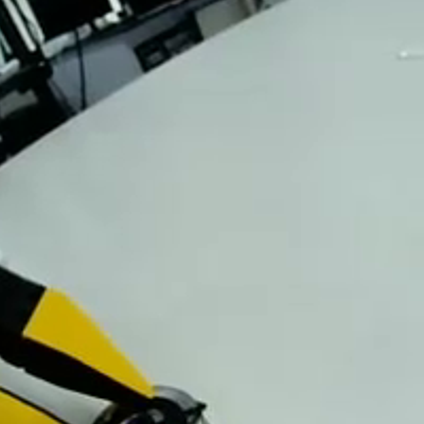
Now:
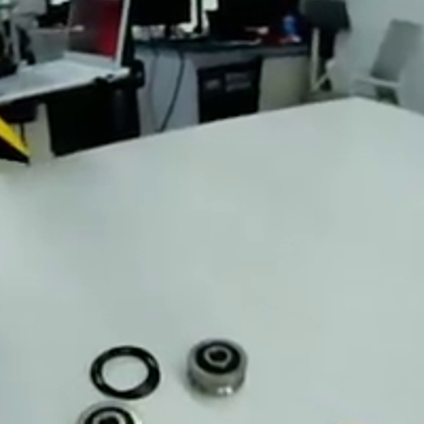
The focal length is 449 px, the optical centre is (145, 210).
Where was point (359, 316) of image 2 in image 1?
[405, 229]
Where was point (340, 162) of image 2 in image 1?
[296, 52]
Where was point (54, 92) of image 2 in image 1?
out of view
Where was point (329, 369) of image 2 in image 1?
[390, 357]
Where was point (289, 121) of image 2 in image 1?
[226, 43]
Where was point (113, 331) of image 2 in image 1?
hidden
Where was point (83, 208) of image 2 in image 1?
out of view
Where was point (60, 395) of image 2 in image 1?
out of view
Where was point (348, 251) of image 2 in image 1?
[346, 139]
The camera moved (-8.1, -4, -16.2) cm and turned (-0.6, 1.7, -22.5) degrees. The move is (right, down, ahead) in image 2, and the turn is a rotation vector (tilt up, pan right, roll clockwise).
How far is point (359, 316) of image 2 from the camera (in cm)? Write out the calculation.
In image 1: (405, 229)
Lens distortion: too large to triangulate
Depth ≈ 34.9 cm
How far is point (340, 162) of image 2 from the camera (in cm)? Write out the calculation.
In image 1: (296, 52)
Lens distortion: too large to triangulate
Depth ≈ 69.0 cm
